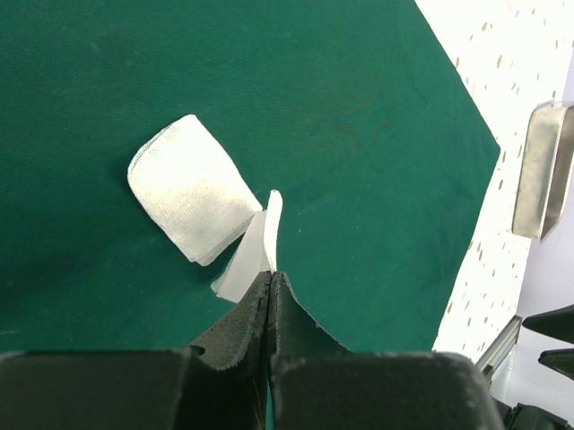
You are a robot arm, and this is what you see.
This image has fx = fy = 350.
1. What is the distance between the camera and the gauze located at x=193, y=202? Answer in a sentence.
The scene depth at the gauze located at x=193, y=202 is 17.3 cm.
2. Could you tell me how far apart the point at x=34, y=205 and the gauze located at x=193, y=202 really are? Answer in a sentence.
The vector from the point at x=34, y=205 to the gauze located at x=193, y=202 has a length of 6.4 cm.
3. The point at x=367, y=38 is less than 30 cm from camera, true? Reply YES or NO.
YES
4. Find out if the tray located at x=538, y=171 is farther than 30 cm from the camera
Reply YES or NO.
YES
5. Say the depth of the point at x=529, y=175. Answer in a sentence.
The depth of the point at x=529, y=175 is 58.7 cm.
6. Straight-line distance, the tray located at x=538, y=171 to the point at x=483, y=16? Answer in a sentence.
The distance from the tray located at x=538, y=171 to the point at x=483, y=16 is 32.8 cm.
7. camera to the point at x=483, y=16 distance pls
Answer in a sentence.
The point at x=483, y=16 has a depth from the camera of 36.4 cm.
